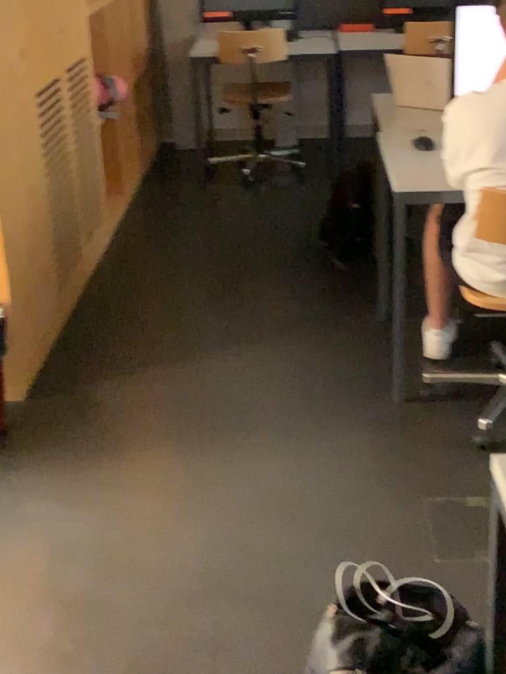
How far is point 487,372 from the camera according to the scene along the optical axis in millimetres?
3353

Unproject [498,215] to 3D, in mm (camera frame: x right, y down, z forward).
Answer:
(664, -330, 2801)

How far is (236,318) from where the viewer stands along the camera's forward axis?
159 inches

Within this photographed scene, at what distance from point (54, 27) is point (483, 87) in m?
1.89

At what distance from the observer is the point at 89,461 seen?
10.2 feet

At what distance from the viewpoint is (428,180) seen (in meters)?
3.02

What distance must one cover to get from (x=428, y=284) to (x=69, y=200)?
156 centimetres

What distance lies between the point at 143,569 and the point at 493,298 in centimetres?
121

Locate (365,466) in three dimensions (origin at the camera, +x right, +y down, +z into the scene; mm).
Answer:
(318, 366, 2993)

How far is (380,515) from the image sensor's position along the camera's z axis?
277 centimetres

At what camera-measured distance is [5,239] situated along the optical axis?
3.33 metres

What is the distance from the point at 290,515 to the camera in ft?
9.13

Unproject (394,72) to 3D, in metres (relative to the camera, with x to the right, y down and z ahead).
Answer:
(0.54, -1.02, 3.96)

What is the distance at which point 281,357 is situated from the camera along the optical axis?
3.68m

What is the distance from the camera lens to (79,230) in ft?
14.6

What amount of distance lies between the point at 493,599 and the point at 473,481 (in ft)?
3.56
